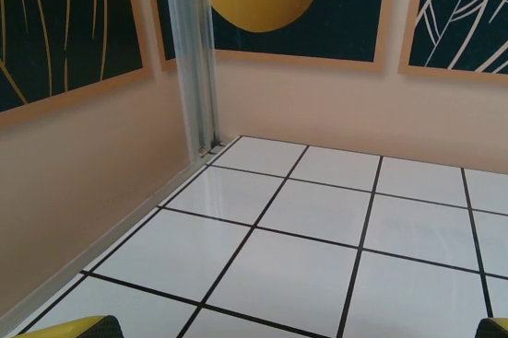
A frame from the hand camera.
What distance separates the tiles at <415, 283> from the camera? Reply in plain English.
28.6 cm, roughly.
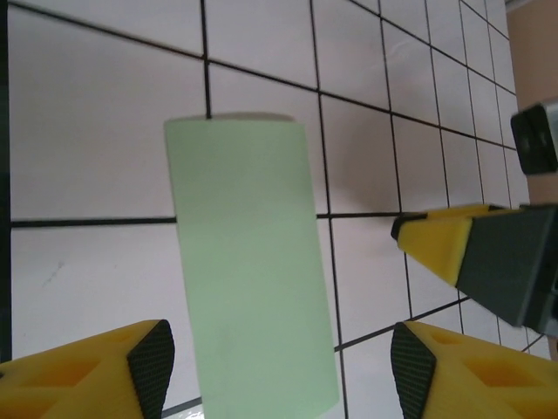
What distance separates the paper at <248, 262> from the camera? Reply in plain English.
21.8 cm, roughly.
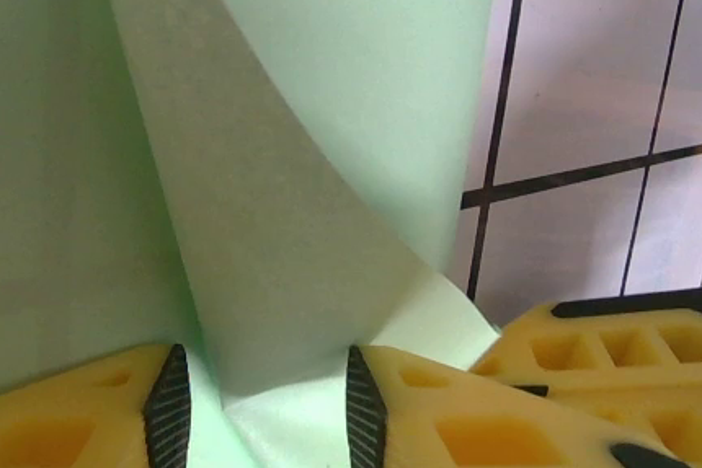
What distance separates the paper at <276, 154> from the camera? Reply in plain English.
9.3 cm, roughly.
